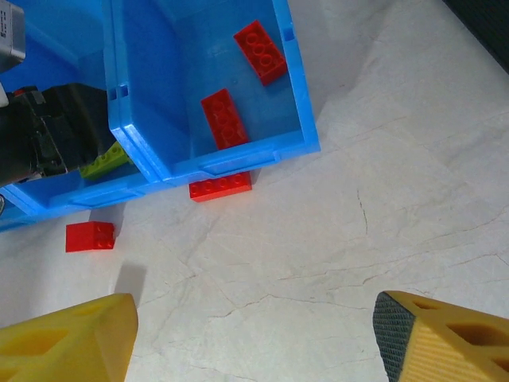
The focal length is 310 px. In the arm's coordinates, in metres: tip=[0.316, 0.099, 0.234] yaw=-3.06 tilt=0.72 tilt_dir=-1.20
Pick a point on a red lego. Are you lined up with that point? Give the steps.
Red lego: pixel (260, 51)
Spot straight below the gripper: (312, 277)
Offset right in the picture ~ -0.040 m
Offset up in the picture ~ 0.237 m
Picture right, in the arm's axes = (cos(yaw), sin(yaw)) = (cos(-3.06), sin(-3.06)) = (-0.997, -0.082)
Picture up, in the arm's axes = (-sin(yaw), cos(yaw)) = (0.082, -0.997)
Move = offset right * picture right + offset up * picture up = -0.040 * (-0.997, -0.082) + 0.237 * (0.082, -0.997) = (0.059, -0.233) m
Target = tip + move = (0.316, 0.099) + (0.059, -0.233) = (0.375, -0.134) m
Distance to move = sqrt(0.059**2 + (-0.233)**2) = 0.240 m
Lined up (within 0.02 m)? 0.240 >= 0.02, so no
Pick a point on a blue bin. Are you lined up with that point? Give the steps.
Blue bin: pixel (160, 55)
Spot straight below the gripper: (312, 277)
Offset right in the picture ~ -0.145 m
Offset up in the picture ~ 0.234 m
Picture right, in the arm's axes = (cos(yaw), sin(yaw)) = (cos(-3.06), sin(-3.06)) = (-0.997, -0.082)
Picture up, in the arm's axes = (-sin(yaw), cos(yaw)) = (0.082, -0.997)
Move = offset right * picture right + offset up * picture up = -0.145 * (-0.997, -0.082) + 0.234 * (0.082, -0.997) = (0.164, -0.221) m
Target = tip + move = (0.316, 0.099) + (0.164, -0.221) = (0.480, -0.122) m
Distance to move = sqrt(0.164**2 + (-0.221)**2) = 0.275 m
Lined up (within 0.02 m)? 0.275 >= 0.02, so no
